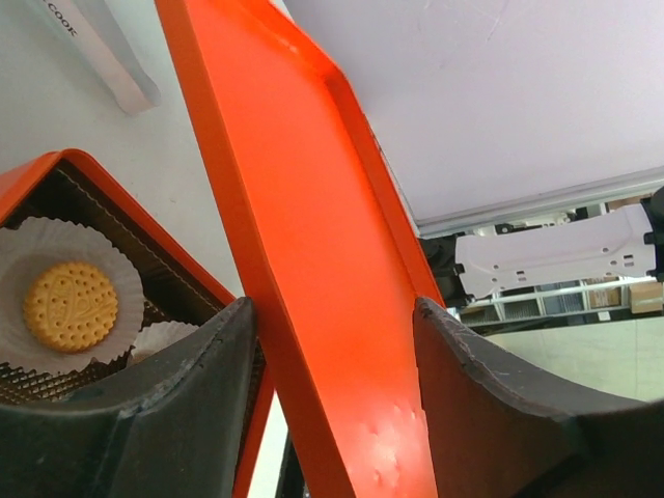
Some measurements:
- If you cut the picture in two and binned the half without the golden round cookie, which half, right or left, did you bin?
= right
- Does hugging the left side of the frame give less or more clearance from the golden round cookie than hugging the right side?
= less
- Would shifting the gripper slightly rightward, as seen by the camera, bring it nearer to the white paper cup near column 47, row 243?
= no
